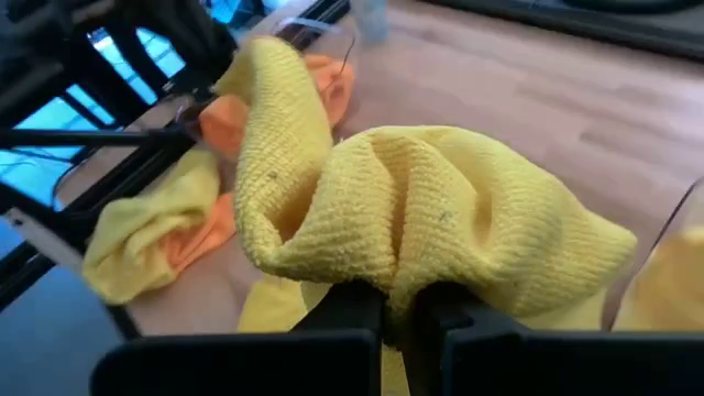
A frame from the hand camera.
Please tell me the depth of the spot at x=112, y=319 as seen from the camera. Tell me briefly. Somewhere near 484 mm.
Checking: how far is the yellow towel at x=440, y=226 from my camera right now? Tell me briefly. Close to 87 mm.
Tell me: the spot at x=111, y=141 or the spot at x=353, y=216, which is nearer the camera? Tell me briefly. I'd say the spot at x=353, y=216.
